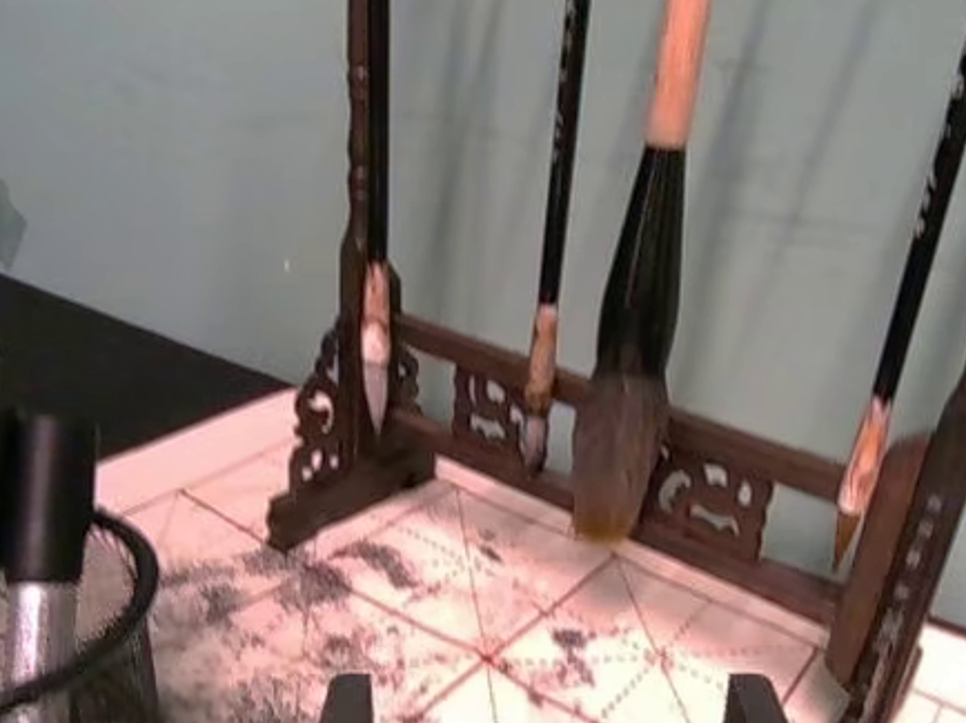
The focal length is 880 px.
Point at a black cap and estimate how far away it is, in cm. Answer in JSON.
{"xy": [56, 452], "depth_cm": 23.9}
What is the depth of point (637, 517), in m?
0.322
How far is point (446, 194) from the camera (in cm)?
48.4
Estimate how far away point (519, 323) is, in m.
0.485
